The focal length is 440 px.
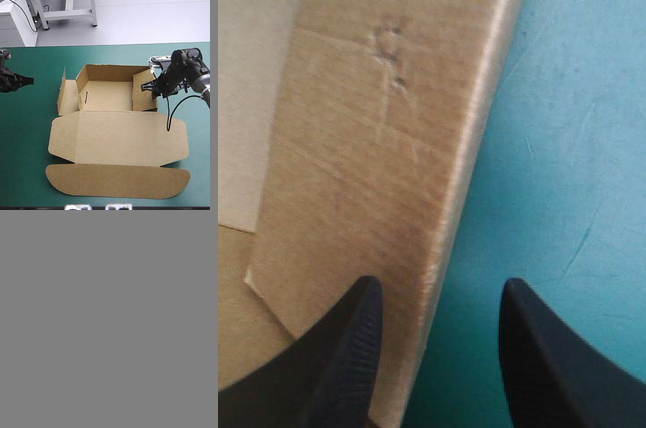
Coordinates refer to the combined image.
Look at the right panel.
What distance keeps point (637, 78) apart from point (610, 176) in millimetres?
48

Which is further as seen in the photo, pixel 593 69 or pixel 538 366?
pixel 593 69

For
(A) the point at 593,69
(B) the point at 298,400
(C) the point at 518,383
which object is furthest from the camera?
(A) the point at 593,69

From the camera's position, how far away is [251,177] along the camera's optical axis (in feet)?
0.784

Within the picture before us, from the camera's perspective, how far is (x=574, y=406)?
6.6cm

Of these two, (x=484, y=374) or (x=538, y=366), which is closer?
(x=538, y=366)

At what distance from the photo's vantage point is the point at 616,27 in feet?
0.679

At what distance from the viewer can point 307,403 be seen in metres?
0.065

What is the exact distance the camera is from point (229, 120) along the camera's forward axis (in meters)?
0.235

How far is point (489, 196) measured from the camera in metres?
0.229

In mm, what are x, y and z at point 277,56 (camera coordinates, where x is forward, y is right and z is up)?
(226, -80, 81)

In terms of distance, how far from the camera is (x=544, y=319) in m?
0.096

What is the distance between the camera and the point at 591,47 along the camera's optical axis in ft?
0.688

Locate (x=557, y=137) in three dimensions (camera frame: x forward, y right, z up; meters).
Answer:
(0.219, 0.063, 0.038)

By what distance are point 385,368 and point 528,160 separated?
0.423 ft

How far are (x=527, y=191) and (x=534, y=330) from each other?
0.466 ft

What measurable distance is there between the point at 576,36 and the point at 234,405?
0.208 meters

